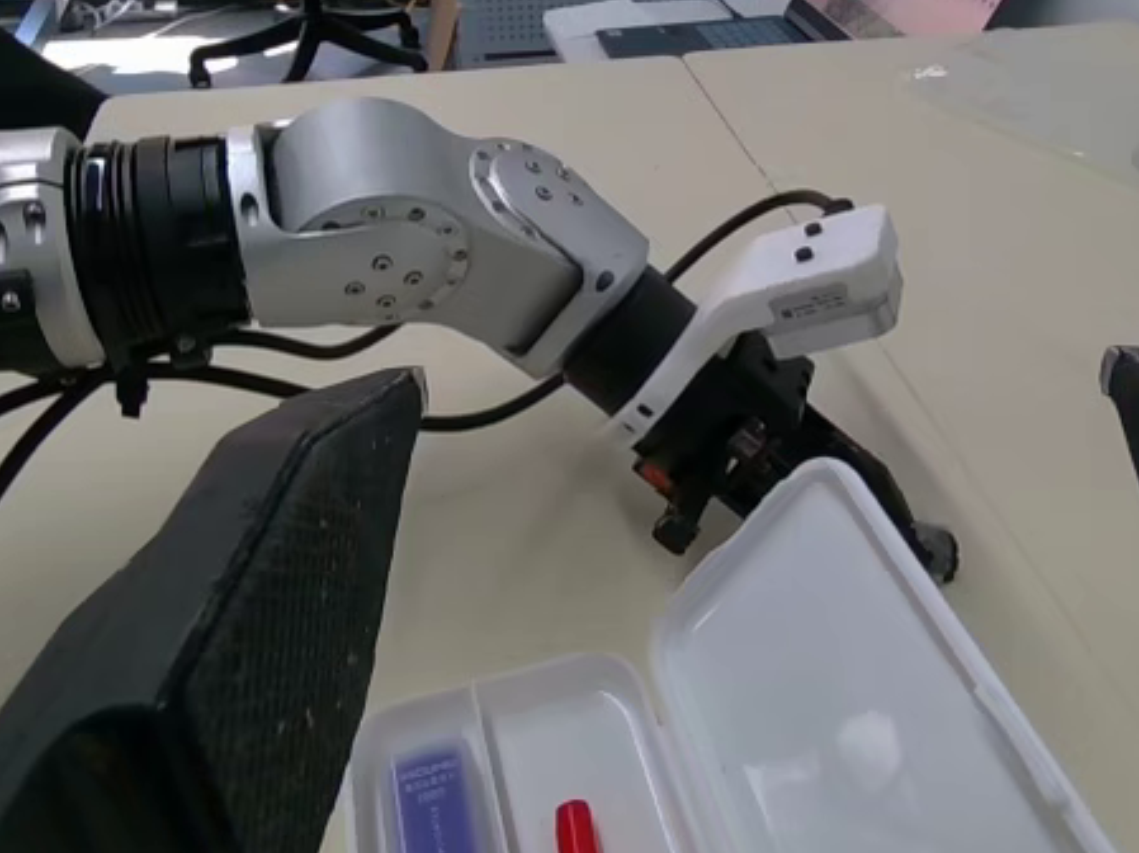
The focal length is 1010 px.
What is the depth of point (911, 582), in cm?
24.5
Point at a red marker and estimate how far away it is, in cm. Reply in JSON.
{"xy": [574, 821], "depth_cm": 27.1}
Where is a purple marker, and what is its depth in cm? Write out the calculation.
Location: (427, 783)
Edge pixels: (401, 829), (469, 820)
Apparent size = sqrt((469 - 401)^2 + (829 - 820)^2) = 69 px
True size ≈ 1.8 cm
Distance from the camera = focal length * true size / apparent size = 1010 * 1.8 / 69 = 26.3 cm
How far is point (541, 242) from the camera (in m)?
0.296
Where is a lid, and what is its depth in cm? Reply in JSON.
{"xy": [818, 615], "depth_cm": 27.0}
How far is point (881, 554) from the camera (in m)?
0.259
